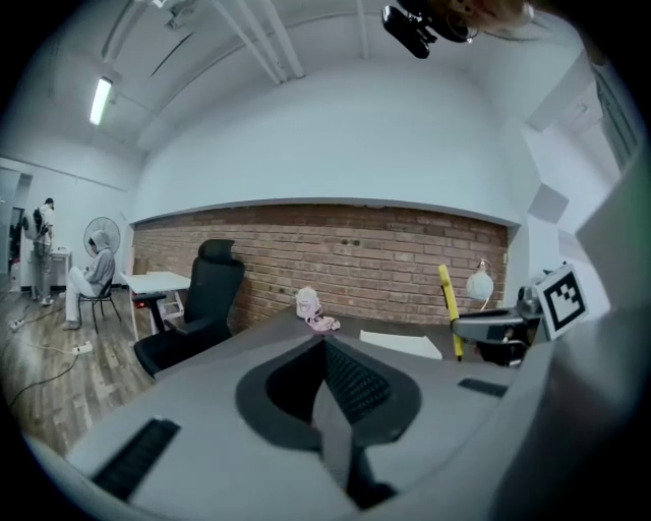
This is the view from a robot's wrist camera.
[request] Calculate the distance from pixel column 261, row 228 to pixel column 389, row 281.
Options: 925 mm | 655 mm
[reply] 925 mm
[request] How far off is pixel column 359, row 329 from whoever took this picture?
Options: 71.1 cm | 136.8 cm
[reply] 71.1 cm
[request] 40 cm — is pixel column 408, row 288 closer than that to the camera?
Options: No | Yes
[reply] No
